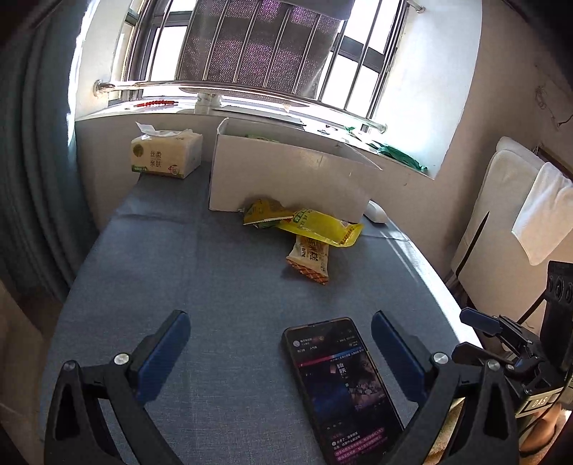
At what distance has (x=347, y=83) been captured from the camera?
2.504 feet

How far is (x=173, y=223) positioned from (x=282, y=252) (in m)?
0.16

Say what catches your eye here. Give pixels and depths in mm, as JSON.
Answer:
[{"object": "pale tissue pack", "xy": [165, 154], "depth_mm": 352}, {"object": "bright yellow foil bag", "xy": [320, 227], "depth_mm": 294}, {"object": "white open-top cardboard box", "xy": [286, 178], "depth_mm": 320}, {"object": "small olive-yellow crumpled pouch", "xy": [266, 213], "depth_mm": 300}]

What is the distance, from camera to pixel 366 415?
13.6 centimetres

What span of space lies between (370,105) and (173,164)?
3.302ft

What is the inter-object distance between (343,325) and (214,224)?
0.707 feet

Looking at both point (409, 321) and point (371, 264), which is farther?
point (371, 264)

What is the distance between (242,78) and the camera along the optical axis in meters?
0.70

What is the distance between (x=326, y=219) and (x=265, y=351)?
0.630 feet

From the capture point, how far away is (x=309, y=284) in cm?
25.8

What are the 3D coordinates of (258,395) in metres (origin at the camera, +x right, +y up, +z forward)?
(-0.019, -0.116, 0.145)

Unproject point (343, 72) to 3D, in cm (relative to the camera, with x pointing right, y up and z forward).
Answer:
(27.7, 79.0, 72.7)

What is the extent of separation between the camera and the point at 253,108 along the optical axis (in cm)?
84.9

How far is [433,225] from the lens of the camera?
802 millimetres

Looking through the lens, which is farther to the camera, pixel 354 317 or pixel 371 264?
pixel 371 264

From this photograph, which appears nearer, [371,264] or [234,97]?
[371,264]

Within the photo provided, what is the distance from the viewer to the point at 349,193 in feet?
1.20

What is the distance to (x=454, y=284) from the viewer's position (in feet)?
3.66
